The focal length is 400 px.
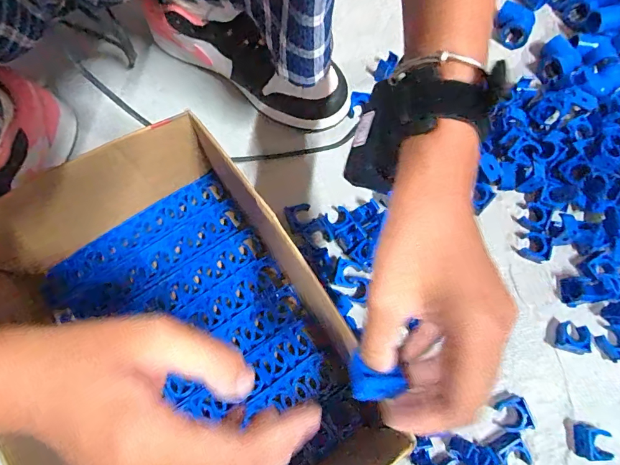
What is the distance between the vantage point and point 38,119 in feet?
1.241

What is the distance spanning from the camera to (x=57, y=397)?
162 mm

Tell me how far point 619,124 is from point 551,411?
0.318m

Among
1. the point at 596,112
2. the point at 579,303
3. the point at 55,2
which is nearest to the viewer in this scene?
the point at 55,2

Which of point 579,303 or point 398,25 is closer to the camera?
point 579,303

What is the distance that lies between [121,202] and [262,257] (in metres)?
0.142

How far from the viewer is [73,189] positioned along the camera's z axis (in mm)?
321

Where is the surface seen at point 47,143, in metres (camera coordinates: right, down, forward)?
(-0.260, -0.088, 0.392)

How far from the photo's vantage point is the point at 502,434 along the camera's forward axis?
0.361 meters

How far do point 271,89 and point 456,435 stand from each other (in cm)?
38.0

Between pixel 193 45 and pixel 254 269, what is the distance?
0.777 ft

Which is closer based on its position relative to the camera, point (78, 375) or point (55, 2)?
point (78, 375)

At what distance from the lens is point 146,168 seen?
0.353 m

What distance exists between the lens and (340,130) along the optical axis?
0.456 m

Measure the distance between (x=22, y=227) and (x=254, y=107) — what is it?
0.258 metres

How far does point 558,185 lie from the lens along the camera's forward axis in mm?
413

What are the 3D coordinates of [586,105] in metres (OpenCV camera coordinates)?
(0.311, -0.143, 0.444)

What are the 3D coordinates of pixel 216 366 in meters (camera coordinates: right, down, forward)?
(-0.043, 0.062, 0.183)

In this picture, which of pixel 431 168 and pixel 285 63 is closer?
pixel 431 168

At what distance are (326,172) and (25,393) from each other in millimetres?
333

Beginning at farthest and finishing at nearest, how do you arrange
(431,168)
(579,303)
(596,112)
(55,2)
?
(596,112)
(579,303)
(55,2)
(431,168)

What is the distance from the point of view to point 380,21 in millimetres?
515

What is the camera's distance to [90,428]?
0.157 meters
